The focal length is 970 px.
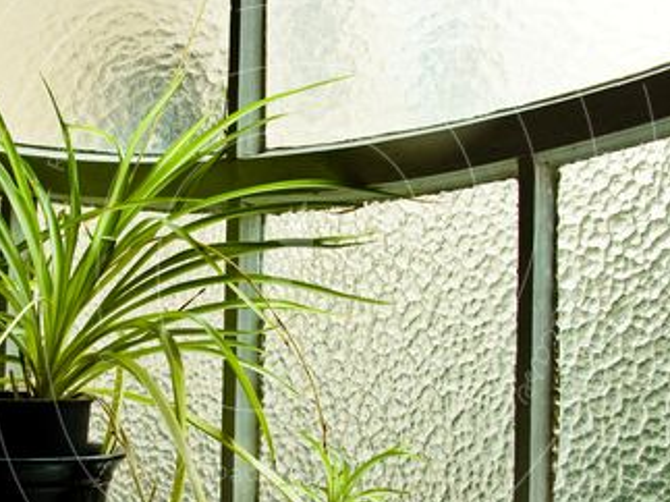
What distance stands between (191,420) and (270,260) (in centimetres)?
13

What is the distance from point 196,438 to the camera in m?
0.62

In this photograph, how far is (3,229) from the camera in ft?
1.59

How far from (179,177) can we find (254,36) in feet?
0.33

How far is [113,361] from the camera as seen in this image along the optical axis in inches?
19.3

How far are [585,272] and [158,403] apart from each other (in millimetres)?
233

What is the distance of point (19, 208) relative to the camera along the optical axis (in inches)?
19.1

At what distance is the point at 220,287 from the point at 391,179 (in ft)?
0.44

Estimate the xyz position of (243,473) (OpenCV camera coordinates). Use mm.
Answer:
(-56, 136, 583)

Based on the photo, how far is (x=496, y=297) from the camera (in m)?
0.54

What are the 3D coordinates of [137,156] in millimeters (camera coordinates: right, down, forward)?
(-128, -60, 629)

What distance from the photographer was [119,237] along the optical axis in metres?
0.52

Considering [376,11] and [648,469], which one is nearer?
[648,469]

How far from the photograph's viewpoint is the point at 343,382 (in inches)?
22.6

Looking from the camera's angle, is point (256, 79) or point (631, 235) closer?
point (631, 235)

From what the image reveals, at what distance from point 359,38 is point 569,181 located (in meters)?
0.16

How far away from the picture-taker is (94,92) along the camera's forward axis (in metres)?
0.67

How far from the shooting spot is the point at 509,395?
0.53 m

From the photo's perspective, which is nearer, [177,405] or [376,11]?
[177,405]

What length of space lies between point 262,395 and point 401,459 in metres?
0.10

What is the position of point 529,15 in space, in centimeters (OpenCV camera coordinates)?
(11, -13, 55)
